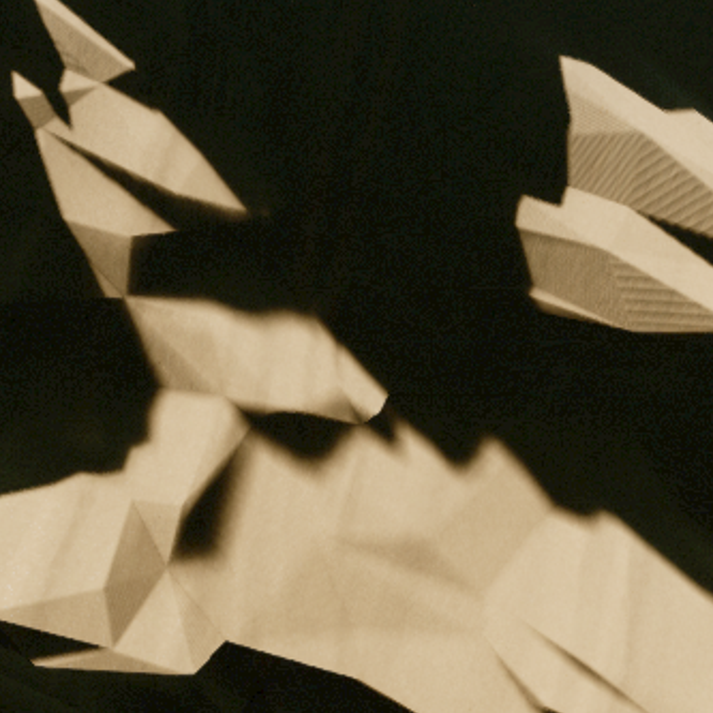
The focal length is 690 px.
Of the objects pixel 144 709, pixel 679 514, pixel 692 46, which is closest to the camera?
pixel 692 46

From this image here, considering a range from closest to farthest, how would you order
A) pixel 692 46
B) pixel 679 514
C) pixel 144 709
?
pixel 692 46 < pixel 679 514 < pixel 144 709

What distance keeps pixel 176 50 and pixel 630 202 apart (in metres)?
3.62

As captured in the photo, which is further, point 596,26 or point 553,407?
point 553,407

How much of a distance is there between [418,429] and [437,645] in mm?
1895

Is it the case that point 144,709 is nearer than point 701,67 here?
No

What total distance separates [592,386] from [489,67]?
267 centimetres

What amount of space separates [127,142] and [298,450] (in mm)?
2670

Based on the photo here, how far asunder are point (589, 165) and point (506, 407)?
2.08 metres

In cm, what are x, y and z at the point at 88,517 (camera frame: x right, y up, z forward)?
(-200, -124, 528)

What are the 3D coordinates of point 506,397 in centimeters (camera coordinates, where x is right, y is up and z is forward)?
(135, -38, 602)

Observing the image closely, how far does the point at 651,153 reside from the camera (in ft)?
16.3

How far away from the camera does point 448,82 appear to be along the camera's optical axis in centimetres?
557

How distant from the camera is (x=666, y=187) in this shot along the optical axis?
4981 millimetres

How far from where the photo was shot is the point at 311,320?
5.94 metres

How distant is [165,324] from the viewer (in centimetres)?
573

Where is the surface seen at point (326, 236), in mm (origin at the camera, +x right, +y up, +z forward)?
(-219, 968, 6060)

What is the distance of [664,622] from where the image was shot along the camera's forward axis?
5530 mm

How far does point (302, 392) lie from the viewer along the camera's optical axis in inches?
224

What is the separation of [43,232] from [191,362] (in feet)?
4.54

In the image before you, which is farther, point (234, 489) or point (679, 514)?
point (679, 514)

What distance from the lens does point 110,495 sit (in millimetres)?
5387

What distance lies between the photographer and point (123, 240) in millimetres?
5647
